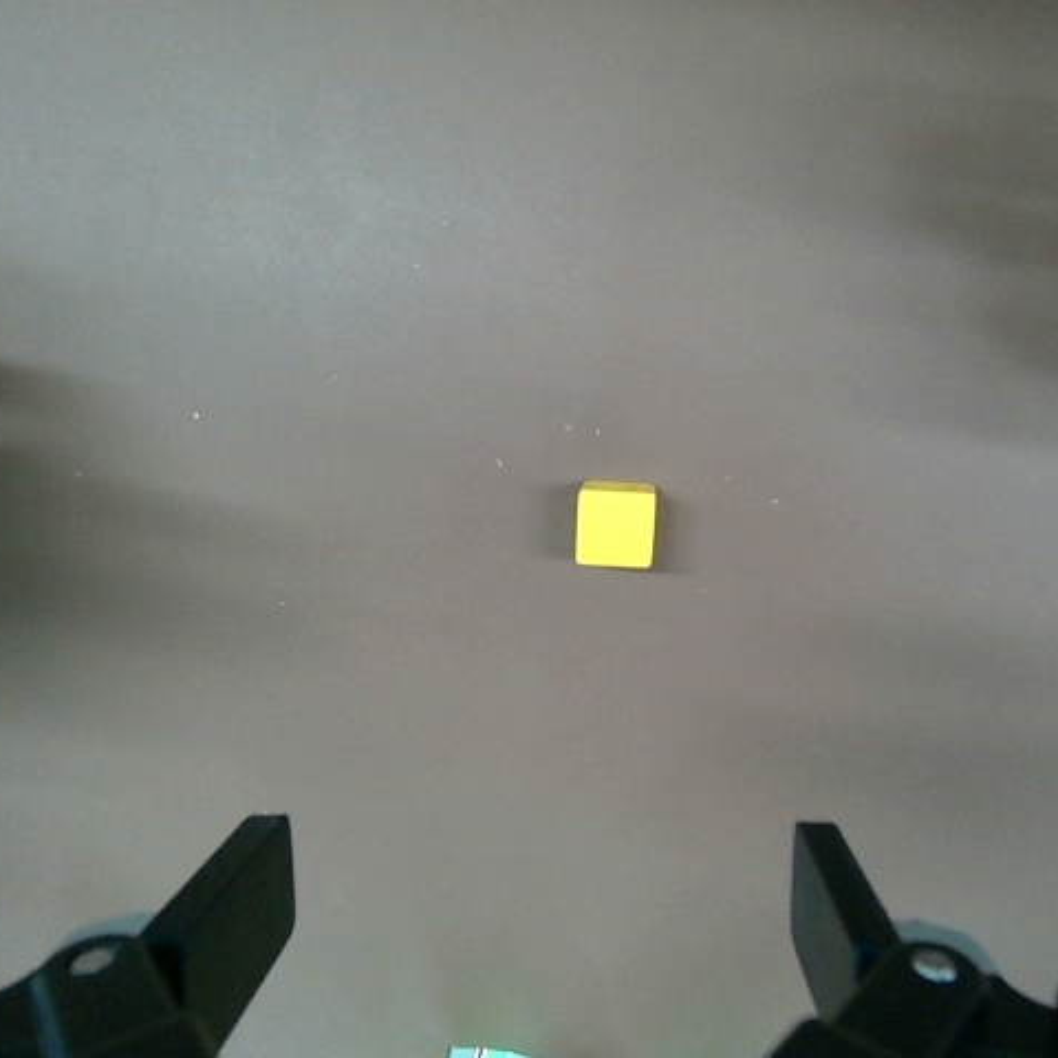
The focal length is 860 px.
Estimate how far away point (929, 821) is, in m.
0.629
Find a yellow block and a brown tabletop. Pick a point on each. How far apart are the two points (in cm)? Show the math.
Yellow block: pixel (616, 523), depth ≈ 54.9 cm
Brown tabletop: pixel (230, 331), depth ≈ 59.1 cm
Gap across the image ≈ 30.0 cm
Depth gap = 59.1 - 54.9 = 4.2 cm
Distance = √(gap across the image² + depth gap²) = √(30.0² + 4.2²) = 30.3 cm
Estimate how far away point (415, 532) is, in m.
0.611
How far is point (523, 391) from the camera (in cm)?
58.7
